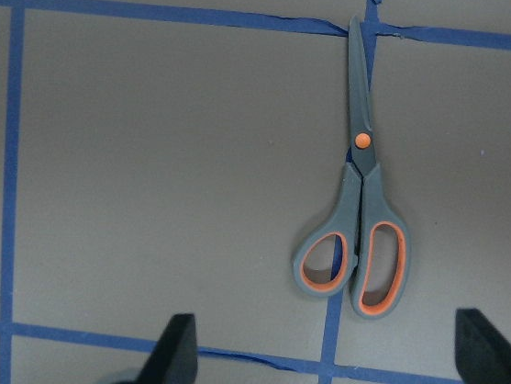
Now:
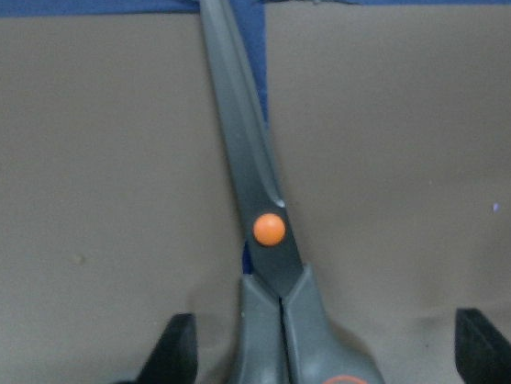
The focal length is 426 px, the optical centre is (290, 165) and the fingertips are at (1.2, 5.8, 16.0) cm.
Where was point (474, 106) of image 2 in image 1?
[477, 98]
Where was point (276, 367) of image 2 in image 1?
[355, 209]
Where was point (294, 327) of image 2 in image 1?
[366, 192]
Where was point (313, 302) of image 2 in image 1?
[378, 181]
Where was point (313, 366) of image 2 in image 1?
[373, 213]
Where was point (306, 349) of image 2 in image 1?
[371, 204]
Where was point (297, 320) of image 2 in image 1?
[369, 188]
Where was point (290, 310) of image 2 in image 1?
[366, 183]
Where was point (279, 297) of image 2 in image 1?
[362, 175]
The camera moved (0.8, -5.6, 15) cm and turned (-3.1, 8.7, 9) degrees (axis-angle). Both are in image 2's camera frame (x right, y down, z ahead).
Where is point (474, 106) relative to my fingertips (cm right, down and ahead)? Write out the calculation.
In image 1: (477, 98)
Lens distortion: small
Corrected for the turn = (477, 98) rotated by (3.1, -8.7, -9) degrees = (392, 56)
Parallax in x = 392 - 474 = -82 px
Pixels from centre = 392 - 290 = 102 px
Depth = (focal length · move right - pixels from centre · move ahead) / parallax = (426 · 0.8 - 102 · 15) / (-82) = (340.8 - 1530) / (-82) = -1189.2 / (-82) = 14.5 cm
Right of the camera = (x - centre x) · depth / focal length = (474 - 290) · 14.5 / 426 = 6.3 cm
Down from the camera = (y - centre y) · depth / focal length = (106 - 165) · 14.5 / 426 = -2.0 cm
From the fingertips = (right, down, depth) - fingertips = (6.3, -2.0, 14.5) - (1.2, 5.8, 16.0) = (5.1, -7.8, -1.5) cm
Between the fingers? no
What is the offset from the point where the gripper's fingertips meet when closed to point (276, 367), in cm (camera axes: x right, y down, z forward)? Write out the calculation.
In image 1: (355, 209)
Lens distortion: small
Corrected for the turn = (355, 209) rotated by (3.1, -8.7, -9) degrees = (294, 180)
Parallax in y = 180 - 367 = -187 px
Pixels from centre = 180 - 165 = 15 px
Depth = (focal length · move down - pixels from centre · move ahead) / parallax = (426 · (-5.6) - 15 · 15) / (-187) = (-2385.6 - 225) / (-187) = -2610.6 / (-187) = 14.0 cm
Right of the camera = (x - centre x) · depth / focal length = (276 - 290) · 14.0 / 426 = -0.5 cm
Down from the camera = (y - centre y) · depth / focal length = (367 - 165) · 14.0 / 426 = 6.6 cm
From the fingertips = (right, down, depth) - fingertips = (-0.5, 6.6, 14.0) - (1.2, 5.8, 16.0) = (-1.7, 0.8, -2.0) cm
Between the fingers? yes
